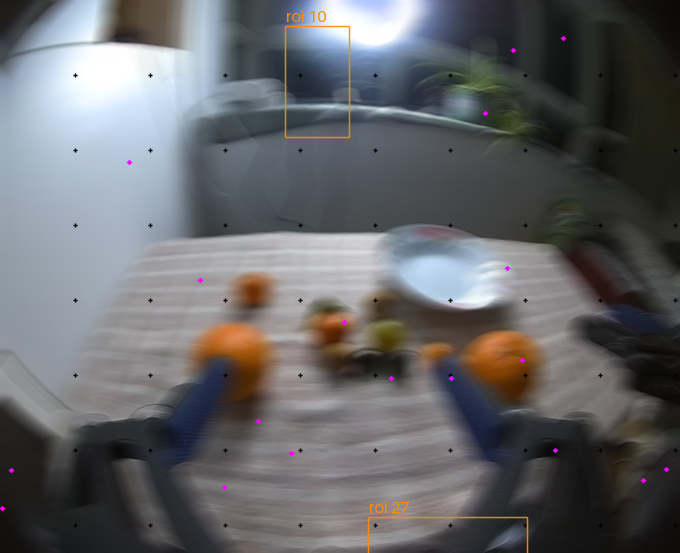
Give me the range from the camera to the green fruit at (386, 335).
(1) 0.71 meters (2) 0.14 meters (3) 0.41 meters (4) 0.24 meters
(4) 0.24 meters
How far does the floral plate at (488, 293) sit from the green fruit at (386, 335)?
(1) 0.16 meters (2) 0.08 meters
(1) 0.16 meters
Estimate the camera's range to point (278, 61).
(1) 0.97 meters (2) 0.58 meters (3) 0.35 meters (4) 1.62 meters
(1) 0.97 meters
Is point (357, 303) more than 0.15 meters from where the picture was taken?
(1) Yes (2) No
(1) Yes
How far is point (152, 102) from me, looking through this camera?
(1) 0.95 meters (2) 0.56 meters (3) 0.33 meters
(3) 0.33 meters
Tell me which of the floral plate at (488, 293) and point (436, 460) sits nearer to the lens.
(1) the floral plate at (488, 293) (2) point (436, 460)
(2) point (436, 460)
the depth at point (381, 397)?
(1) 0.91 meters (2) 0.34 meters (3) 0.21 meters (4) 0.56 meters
(3) 0.21 meters
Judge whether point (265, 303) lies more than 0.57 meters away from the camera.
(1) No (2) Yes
(1) No
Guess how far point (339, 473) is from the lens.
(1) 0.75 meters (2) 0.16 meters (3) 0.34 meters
(2) 0.16 meters
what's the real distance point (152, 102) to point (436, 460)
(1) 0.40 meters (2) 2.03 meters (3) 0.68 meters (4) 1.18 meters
(3) 0.68 meters
